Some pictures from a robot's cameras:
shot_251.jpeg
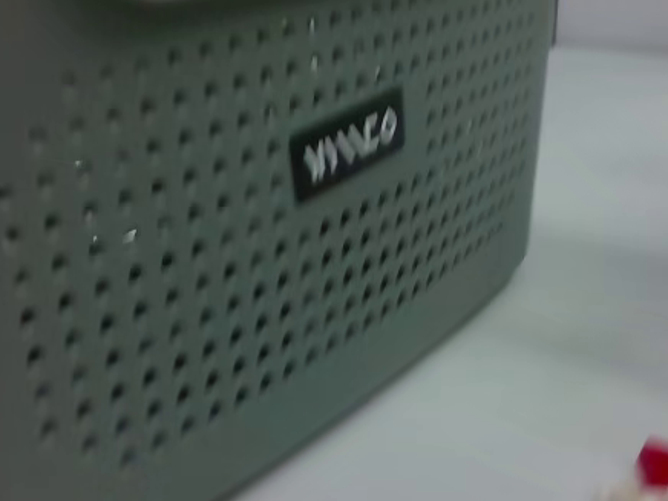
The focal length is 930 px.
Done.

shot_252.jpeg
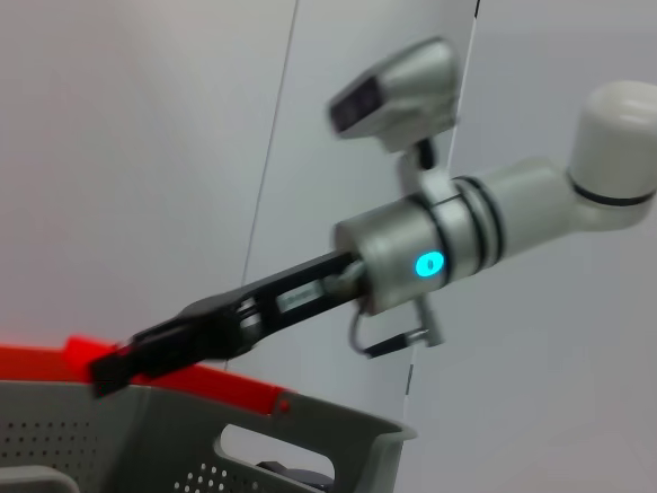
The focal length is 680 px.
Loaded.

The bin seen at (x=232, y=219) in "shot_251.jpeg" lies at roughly 0.266m from the camera.
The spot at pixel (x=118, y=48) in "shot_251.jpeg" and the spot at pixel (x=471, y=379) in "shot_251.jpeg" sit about 0.203m from each other.
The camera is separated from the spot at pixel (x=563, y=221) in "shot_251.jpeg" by 0.518m.
